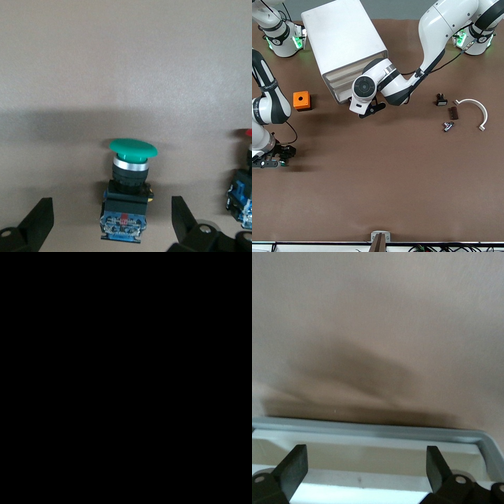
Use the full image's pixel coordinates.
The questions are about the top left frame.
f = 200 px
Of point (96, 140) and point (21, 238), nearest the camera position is point (21, 238).
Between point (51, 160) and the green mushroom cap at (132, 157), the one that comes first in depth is the green mushroom cap at (132, 157).
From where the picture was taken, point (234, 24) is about 166 mm away.
